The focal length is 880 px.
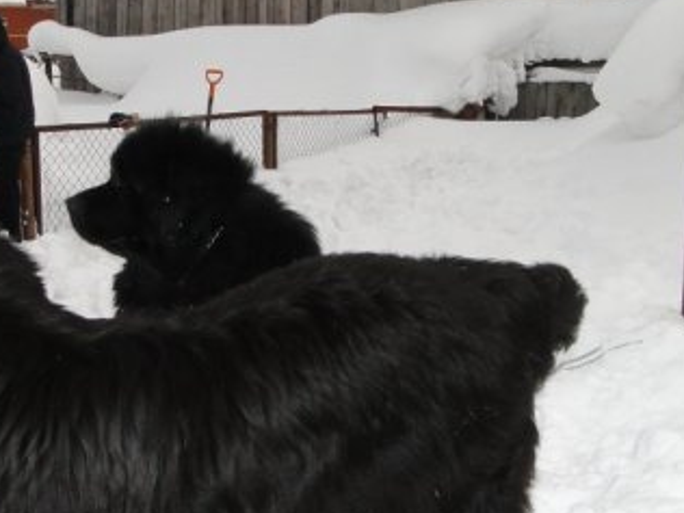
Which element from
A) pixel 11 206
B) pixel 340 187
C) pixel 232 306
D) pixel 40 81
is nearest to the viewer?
pixel 232 306

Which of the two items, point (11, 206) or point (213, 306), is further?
point (11, 206)

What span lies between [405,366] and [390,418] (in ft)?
0.37

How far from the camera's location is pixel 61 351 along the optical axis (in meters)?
1.64

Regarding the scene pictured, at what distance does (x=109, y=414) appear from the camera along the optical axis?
1.63m

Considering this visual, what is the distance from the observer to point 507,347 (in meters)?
2.09

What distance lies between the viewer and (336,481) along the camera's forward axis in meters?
1.80

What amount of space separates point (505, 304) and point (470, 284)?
0.34 ft

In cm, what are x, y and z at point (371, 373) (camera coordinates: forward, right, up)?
(182, 6, -24)

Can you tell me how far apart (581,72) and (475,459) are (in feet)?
34.4

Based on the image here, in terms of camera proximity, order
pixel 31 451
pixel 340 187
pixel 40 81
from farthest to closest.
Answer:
pixel 40 81 → pixel 340 187 → pixel 31 451

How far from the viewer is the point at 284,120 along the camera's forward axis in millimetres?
10347

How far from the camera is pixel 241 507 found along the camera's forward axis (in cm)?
171

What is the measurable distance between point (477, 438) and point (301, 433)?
46 centimetres

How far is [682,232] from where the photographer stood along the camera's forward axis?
5.18 meters

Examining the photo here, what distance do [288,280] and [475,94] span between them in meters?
9.76

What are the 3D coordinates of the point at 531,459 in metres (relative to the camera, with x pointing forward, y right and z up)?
(2.22, 0.44, -0.48)

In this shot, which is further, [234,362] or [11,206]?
[11,206]

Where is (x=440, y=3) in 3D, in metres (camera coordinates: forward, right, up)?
(12.85, 1.40, 3.67)

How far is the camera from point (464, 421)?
6.46ft

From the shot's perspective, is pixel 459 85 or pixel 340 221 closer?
pixel 340 221

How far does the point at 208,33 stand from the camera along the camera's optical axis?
495 inches

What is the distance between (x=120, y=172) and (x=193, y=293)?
0.51 m
